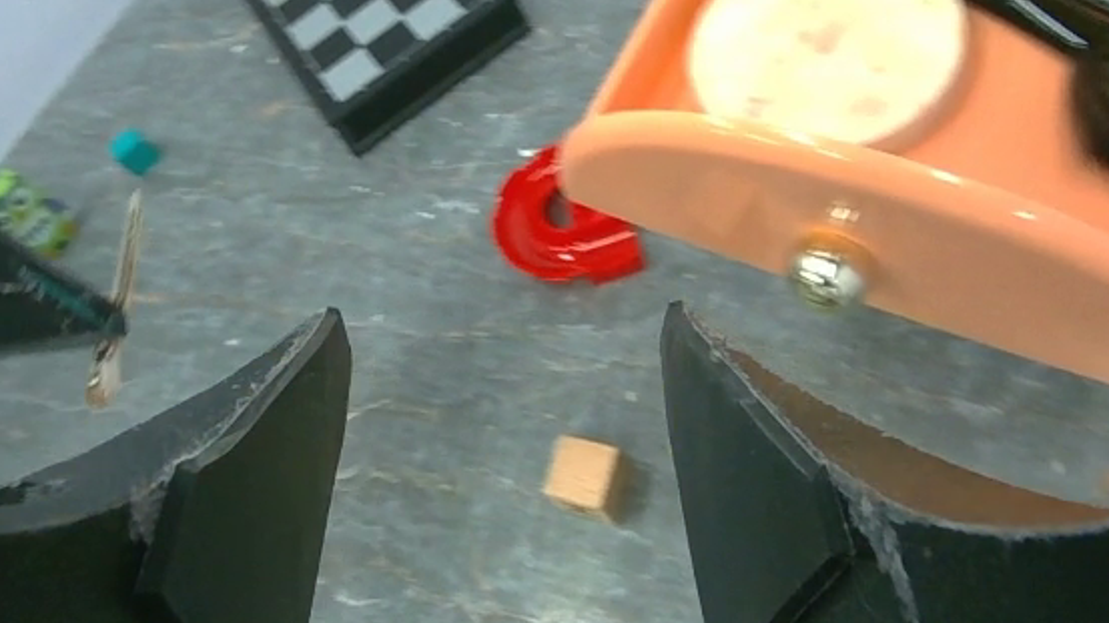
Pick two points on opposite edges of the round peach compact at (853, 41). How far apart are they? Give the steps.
Real size ≈ 8.8 cm
Edge pixels: (697, 20), (963, 57)
Apparent size = √((963 - 697)² + (57 - 20)²) = 269 px
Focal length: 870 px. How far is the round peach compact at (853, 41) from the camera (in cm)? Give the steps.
Distance from the camera = focal length · real size / apparent size = 870 · 8.8 / 269 = 28.5 cm
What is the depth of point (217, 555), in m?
0.084
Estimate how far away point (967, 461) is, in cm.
37.9
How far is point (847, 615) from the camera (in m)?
0.069
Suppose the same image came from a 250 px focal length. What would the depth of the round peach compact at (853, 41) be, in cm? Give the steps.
Distance from the camera = focal length · real size / apparent size = 250 · 8.8 / 269 = 8.2 cm
